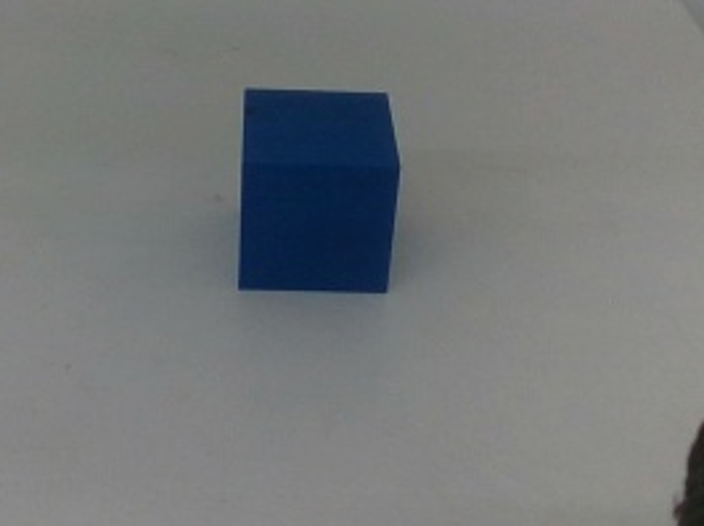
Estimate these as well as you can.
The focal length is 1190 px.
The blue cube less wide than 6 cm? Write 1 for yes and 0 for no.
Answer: 1
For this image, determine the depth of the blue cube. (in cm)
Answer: approx. 37.8 cm
